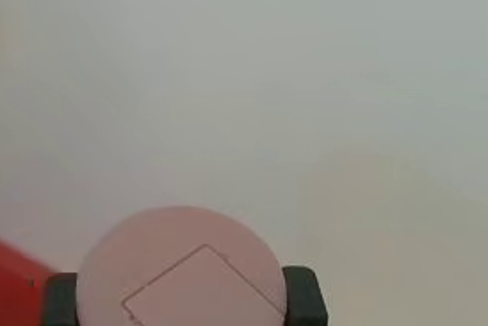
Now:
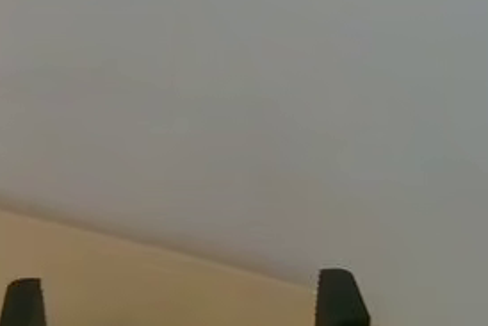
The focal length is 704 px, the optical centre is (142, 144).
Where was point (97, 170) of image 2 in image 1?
out of view
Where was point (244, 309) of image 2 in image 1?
out of view
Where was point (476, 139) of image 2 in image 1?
out of view
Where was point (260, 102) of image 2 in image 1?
out of view
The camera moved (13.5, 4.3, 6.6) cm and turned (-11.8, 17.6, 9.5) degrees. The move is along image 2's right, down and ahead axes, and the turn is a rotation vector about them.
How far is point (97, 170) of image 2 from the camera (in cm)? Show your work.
In image 1: out of view, so can't triangulate
Depth by eye ≈ 33.1 cm
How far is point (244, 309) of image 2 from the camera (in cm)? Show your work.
In image 1: out of view, so can't triangulate
Depth by eye ≈ 34.2 cm
